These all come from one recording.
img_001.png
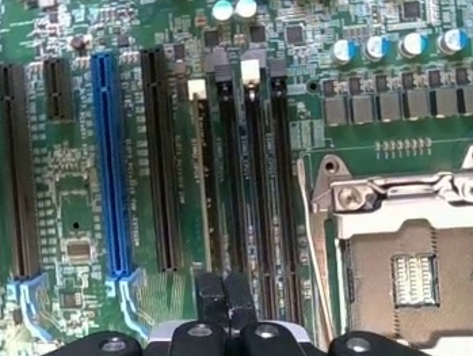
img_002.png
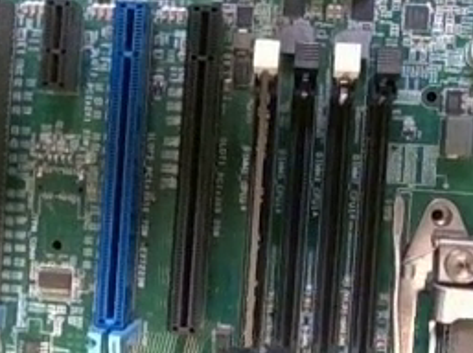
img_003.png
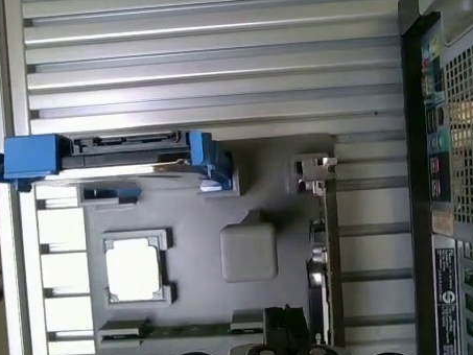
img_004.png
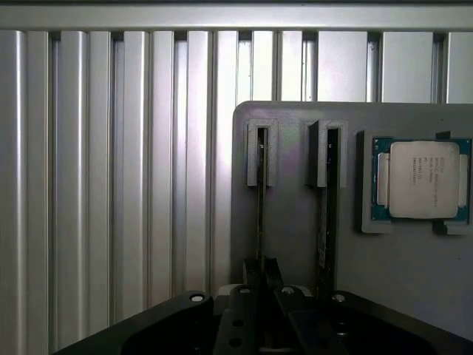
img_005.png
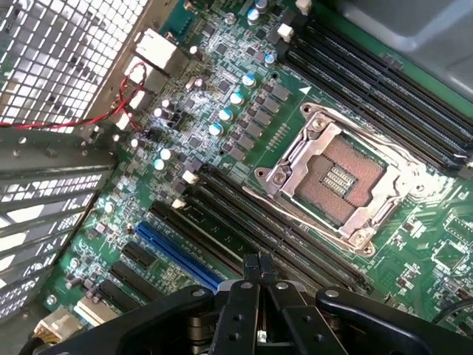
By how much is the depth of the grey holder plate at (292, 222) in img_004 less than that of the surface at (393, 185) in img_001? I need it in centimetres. 4.1
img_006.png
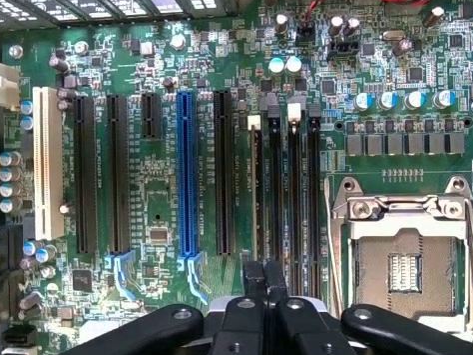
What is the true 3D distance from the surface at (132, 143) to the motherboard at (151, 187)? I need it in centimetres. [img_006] 2.8
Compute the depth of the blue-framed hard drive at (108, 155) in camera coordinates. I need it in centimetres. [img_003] 20.5
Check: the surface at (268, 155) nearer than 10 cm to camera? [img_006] No
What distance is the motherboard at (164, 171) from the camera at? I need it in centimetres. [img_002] 20.5
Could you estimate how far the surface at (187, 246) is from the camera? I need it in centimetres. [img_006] 21.7
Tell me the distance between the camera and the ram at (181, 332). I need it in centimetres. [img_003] 33.3
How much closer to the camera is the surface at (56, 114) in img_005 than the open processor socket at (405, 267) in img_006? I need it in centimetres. 4.1
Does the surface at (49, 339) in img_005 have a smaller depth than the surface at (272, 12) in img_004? No
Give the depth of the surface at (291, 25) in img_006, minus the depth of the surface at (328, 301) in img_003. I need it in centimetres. -5.5
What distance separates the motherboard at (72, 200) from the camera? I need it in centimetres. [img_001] 22.0
